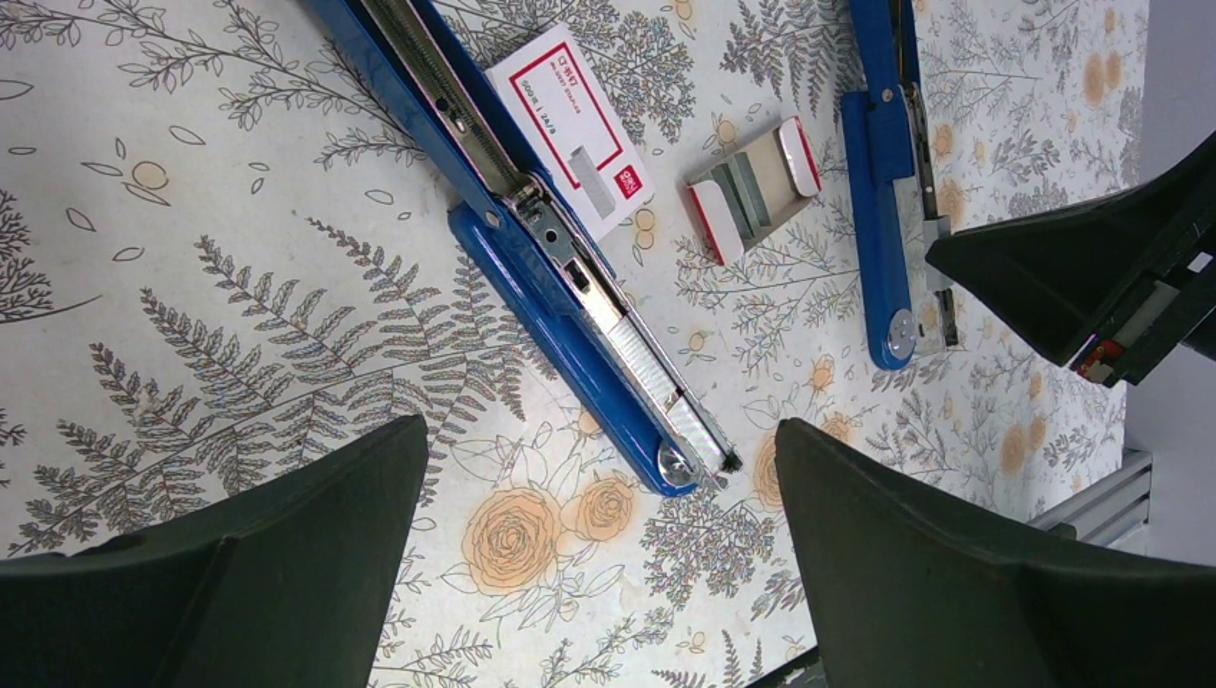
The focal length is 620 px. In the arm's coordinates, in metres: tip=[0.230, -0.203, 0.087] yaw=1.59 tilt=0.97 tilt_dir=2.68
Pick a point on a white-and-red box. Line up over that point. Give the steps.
White-and-red box: pixel (547, 85)
Going straight down, the gripper lands at: (474, 393)
Gap right in the picture ≈ 0.020 m
Gap up in the picture ≈ 0.105 m
Picture right, in the arm's axes = (cos(yaw), sin(yaw)) = (cos(1.59), sin(1.59)) = (-0.019, 1.000)
Picture up, in the arm's axes = (-sin(yaw), cos(yaw)) = (-1.000, -0.019)
Move = gap right × picture right + gap up × picture up = 0.020 × (-0.019, 1.000) + 0.105 × (-1.000, -0.019) = (-0.105, 0.018) m
Goal = tip + move = (0.230, -0.203) + (-0.105, 0.018) = (0.125, -0.185) m
Length of the move = √((-0.105)² + 0.018²) = 0.107 m
Lined up before the move (within 0.02 m)? 0.107 ≥ 0.02, so no
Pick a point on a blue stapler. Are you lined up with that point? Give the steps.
Blue stapler: pixel (521, 235)
Going straight down, the gripper lands at: (474, 393)
Gap right in the picture ≈ 0.003 m
Gap up in the picture ≈ 0.051 m
Picture right, in the arm's axes = (cos(yaw), sin(yaw)) = (cos(1.59), sin(1.59)) = (-0.019, 1.000)
Picture up, in the arm's axes = (-sin(yaw), cos(yaw)) = (-1.000, -0.019)
Move = gap right × picture right + gap up × picture up = 0.003 × (-0.019, 1.000) + 0.051 × (-1.000, -0.019) = (-0.051, 0.002) m
Goal = tip + move = (0.230, -0.203) + (-0.051, 0.002) = (0.179, -0.201) m
Length of the move = √((-0.051)² + 0.002²) = 0.051 m
Lined up (within 0.02 m)? 0.051 ≥ 0.02, so no
